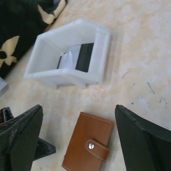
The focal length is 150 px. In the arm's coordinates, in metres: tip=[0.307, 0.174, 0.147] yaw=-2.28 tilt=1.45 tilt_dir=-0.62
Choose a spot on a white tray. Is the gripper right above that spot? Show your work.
White tray: pixel (39, 44)
Going straight down, the gripper lands at: (130, 135)
Error right in the picture: about -0.161 m
Error up in the picture: about 0.224 m
Picture right, in the arm's axes = (cos(yaw), sin(yaw)) = (cos(-2.28), sin(-2.28)) = (-0.651, -0.759)
Picture up, in the arm's axes = (-sin(yaw), cos(yaw)) = (0.759, -0.651)
Move = error right * picture right + error up * picture up = -0.161 * (-0.651, -0.759) + 0.224 * (0.759, -0.651) = (0.275, -0.024) m
Target = tip + move = (0.307, 0.174) + (0.275, -0.024) = (0.582, 0.150) m
Length of the move = sqrt(0.275^2 + (-0.024)^2) = 0.276 m
Lined up (within 0.02 m)? 0.276 >= 0.02, so no
